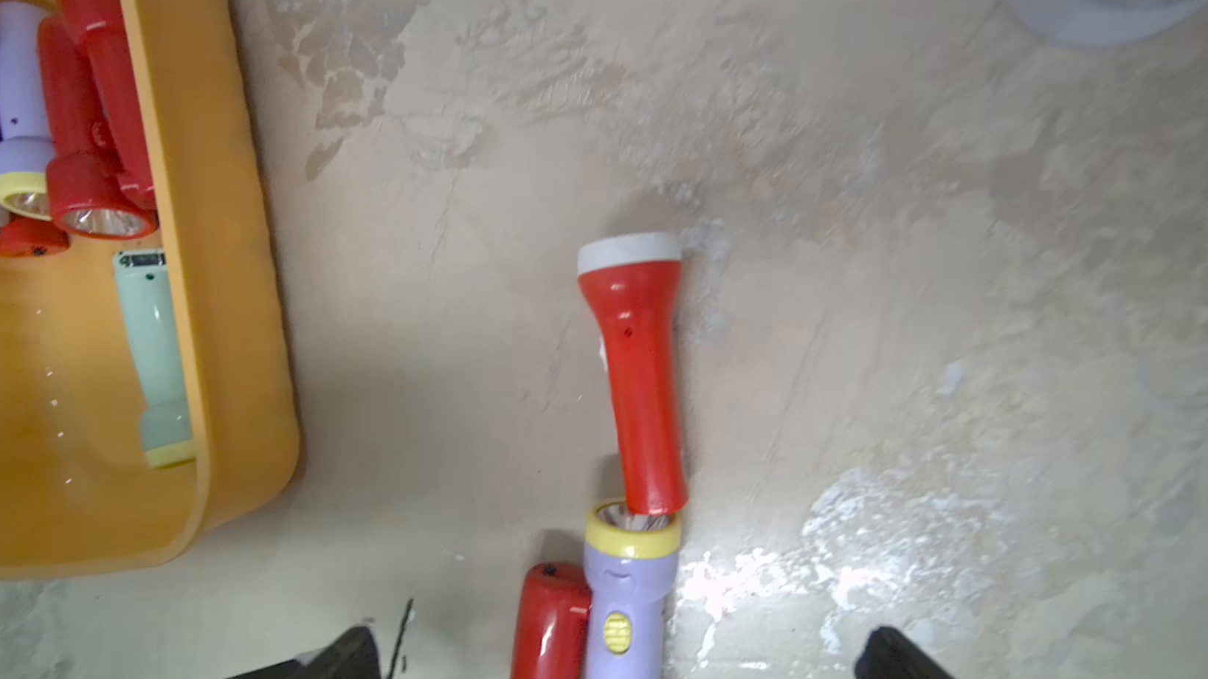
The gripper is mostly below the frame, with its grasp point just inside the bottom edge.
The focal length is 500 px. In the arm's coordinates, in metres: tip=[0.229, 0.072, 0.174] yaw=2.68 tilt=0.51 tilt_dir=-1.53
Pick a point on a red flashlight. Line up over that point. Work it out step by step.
Red flashlight: at (627, 269)
Where the gripper would land: (708, 482)
Offset right in the picture ≈ -0.029 m
Offset up in the picture ≈ 0.092 m
Picture right, in the arm's axes = (cos(yaw), sin(yaw)) = (cos(2.68), sin(2.68)) = (-0.895, 0.445)
Picture up, in the arm's axes = (-sin(yaw), cos(yaw)) = (-0.445, -0.895)
Move = offset right × picture right + offset up × picture up = -0.029 × (-0.895, 0.445) + 0.092 × (-0.445, -0.895) = (-0.015, -0.095) m
New position = tip + move = (0.229, 0.072) + (-0.015, -0.095) = (0.214, -0.023) m
Length of the move = √((-0.015)² + (-0.095)²) = 0.096 m
Already lined up (within 0.02 m)? 0.096 ≥ 0.02, so no
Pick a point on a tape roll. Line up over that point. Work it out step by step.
Tape roll: at (1080, 11)
Where the gripper would land: (708, 482)
Offset right in the picture ≈ 0.139 m
Offset up in the picture ≈ 0.180 m
Picture right, in the arm's axes = (cos(yaw), sin(yaw)) = (cos(2.68), sin(2.68)) = (-0.895, 0.445)
Picture up, in the arm's axes = (-sin(yaw), cos(yaw)) = (-0.445, -0.895)
Move = offset right × picture right + offset up × picture up = 0.139 × (-0.895, 0.445) + 0.180 × (-0.445, -0.895) = (-0.205, -0.099) m
New position = tip + move = (0.229, 0.072) + (-0.205, -0.099) = (0.024, -0.027) m
Length of the move = √((-0.205)² + (-0.099)²) = 0.228 m
Already lined up (within 0.02 m)? 0.228 ≥ 0.02, so no
